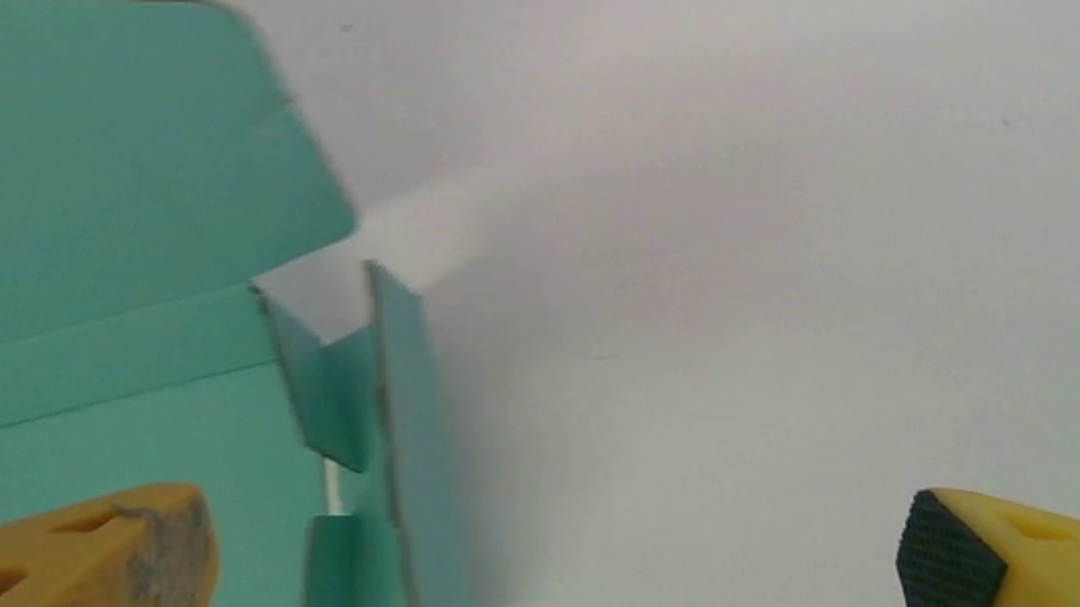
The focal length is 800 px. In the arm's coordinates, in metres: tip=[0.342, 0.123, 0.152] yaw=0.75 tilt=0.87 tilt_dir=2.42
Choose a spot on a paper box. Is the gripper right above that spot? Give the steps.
Paper box: pixel (108, 159)
Where the gripper would land: (621, 556)
Error right in the image ≈ -0.100 m
Error up in the image ≈ 0.077 m
Image right, in the arm's axes = (cos(yaw), sin(yaw)) = (cos(0.75), sin(0.75)) = (0.732, 0.682)
Image up, in the arm's axes = (-sin(yaw), cos(yaw)) = (-0.682, 0.732)
Move = error right × image right + error up × image up = -0.100 × (0.732, 0.682) + 0.077 × (-0.682, 0.732) = (-0.126, -0.012) m
New position = tip + move = (0.342, 0.123) + (-0.126, -0.012) = (0.216, 0.111) m
Distance to move = √((-0.126)² + (-0.012)²) = 0.127 m
Lined up (within 0.02 m)? 0.127 ≥ 0.02, so no
